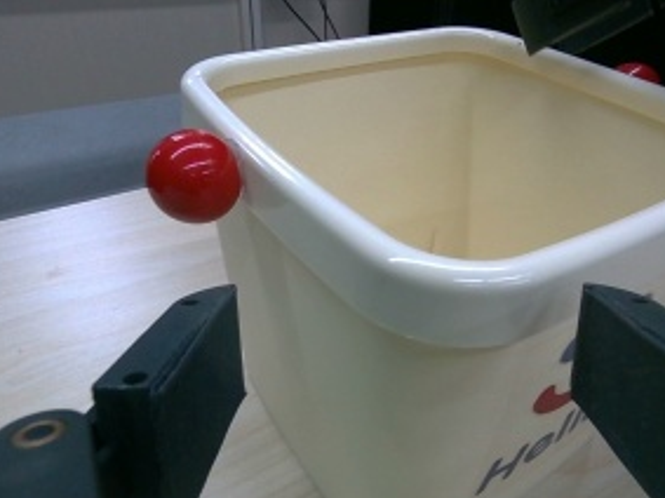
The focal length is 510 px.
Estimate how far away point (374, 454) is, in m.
0.16
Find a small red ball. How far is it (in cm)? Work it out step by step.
Location: (193, 177)
Edges: (146, 176), (238, 176)
Apparent size = 238 - 146 = 92 px
True size ≈ 2.4 cm
Depth = focal length · true size / apparent size = 510 · 2.4 / 92 = 13.3 cm
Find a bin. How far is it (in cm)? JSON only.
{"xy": [473, 175], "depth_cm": 27.9}
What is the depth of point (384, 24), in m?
1.46
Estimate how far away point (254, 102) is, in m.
0.20
